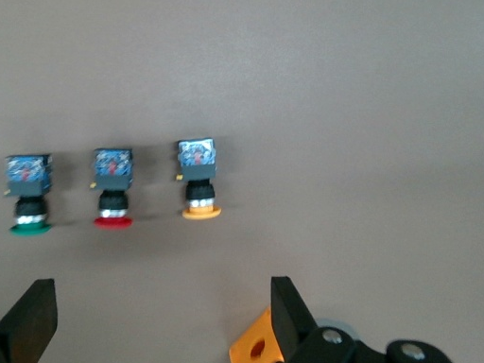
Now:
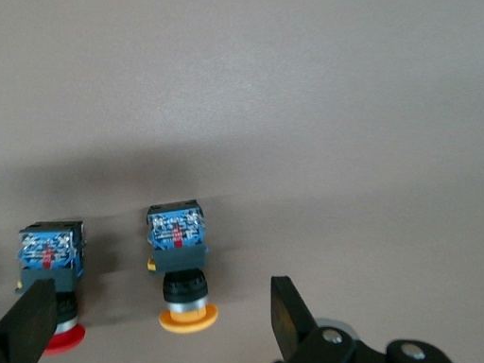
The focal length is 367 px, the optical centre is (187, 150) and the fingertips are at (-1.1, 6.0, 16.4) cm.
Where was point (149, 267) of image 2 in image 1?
[178, 177]
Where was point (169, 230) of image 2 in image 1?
[192, 153]
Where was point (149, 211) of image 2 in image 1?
[179, 141]
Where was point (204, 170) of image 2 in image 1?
[216, 117]
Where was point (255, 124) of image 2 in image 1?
[253, 88]
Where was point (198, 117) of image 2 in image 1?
[213, 82]
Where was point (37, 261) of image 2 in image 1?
[105, 169]
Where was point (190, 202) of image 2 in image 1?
[206, 138]
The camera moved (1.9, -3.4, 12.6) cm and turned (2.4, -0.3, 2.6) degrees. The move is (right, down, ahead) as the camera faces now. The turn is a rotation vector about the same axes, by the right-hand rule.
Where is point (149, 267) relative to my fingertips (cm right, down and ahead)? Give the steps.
Match in image 1: (178, 177)
Lens distortion: small
Without the rotation = (178, 177) rotated by (-2.4, 0.3, -2.6) degrees = (181, 193)
Shift in y = 193 − 267 = -74 px
Pixels from centre = 193 − 150 = 43 px
Depth = (focal length × move down − pixels from centre × move ahead) ÷ shift = (367 × (-3.4) − 43 × 12.6) ÷ (-74) = (-1247.8 − 541.8) ÷ (-74) = -1789.6 ÷ (-74) = 24.2 cm
Right of the camera = (x − centre x) × depth ÷ focal length = (149 − 187) × 24.2 ÷ 367 = -2.5 cm
Down from the camera = (y − centre y) × depth ÷ focal length = (267 − 150) × 24.2 ÷ 367 = 7.7 cm
From the fingertips = (right, down, depth) − fingertips = (-2.5, 7.7, 24.2) − (-1.1, 6.0, 16.4) = (-1.4, 1.7, 7.8) cm
If I closed now, would that point be between the fingertips? no
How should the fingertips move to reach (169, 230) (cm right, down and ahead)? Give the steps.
Match in image 1: (192, 153)
Lens distortion: small
Without the rotation = (192, 153) rotated by (-2.4, 0.3, -2.6) degrees = (194, 168)
Shift in y = 168 − 230 = -62 px
Pixels from centre = 168 − 150 = 18 px
Depth = (focal length × move down − pixels from centre × move ahead) ÷ shift = (367 × (-3.4) − 18 × 12.6) ÷ (-62) = (-1247.8 − 226.8) ÷ (-62) = -1474.6 ÷ (-62) = 23.8 cm
Right of the camera = (x − centre x) × depth ÷ focal length = (169 − 187) × 23.8 ÷ 367 = -1.2 cm
Down from the camera = (y − centre y) × depth ÷ focal length = (230 − 150) × 23.8 ÷ 367 = 5.2 cm
From the fingertips = (right, down, depth) − fingertips = (-1.2, 5.2, 23.8) − (-1.1, 6.0, 16.4) = (-0.1, -0.8, 7.4) cm
If I closed now, would that point be between the fingertips? no
